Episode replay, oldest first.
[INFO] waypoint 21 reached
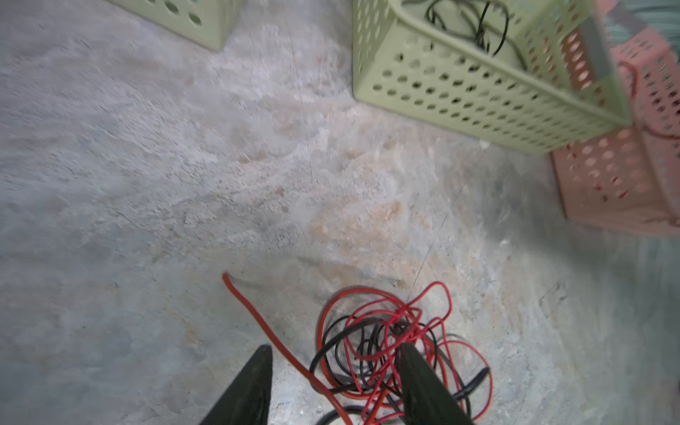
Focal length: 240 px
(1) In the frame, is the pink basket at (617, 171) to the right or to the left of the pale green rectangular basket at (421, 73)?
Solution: right
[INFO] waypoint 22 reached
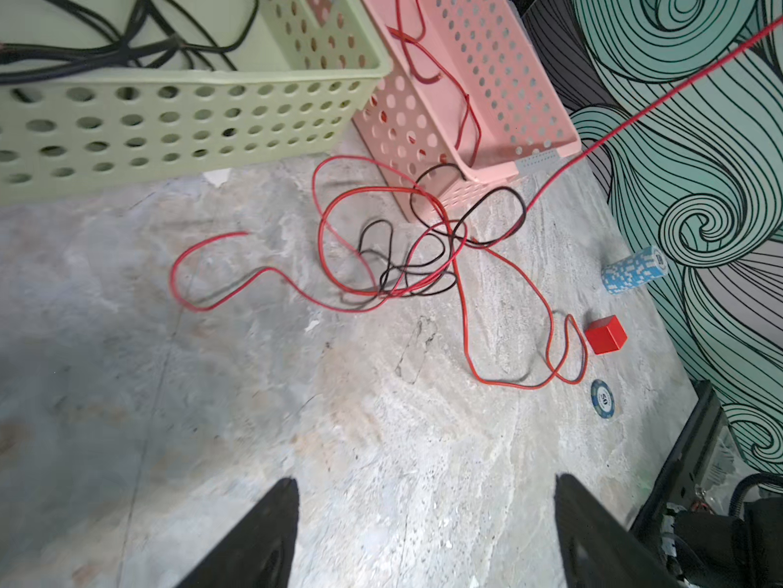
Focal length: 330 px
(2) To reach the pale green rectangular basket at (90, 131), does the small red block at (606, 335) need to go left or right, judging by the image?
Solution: left
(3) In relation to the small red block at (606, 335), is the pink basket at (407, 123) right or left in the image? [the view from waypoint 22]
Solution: left
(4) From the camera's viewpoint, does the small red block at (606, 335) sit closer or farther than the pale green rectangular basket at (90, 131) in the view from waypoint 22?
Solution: farther
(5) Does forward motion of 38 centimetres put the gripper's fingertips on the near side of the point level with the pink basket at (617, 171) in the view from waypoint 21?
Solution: no
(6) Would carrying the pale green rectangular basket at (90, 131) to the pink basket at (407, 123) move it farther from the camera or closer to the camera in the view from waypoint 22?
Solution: farther
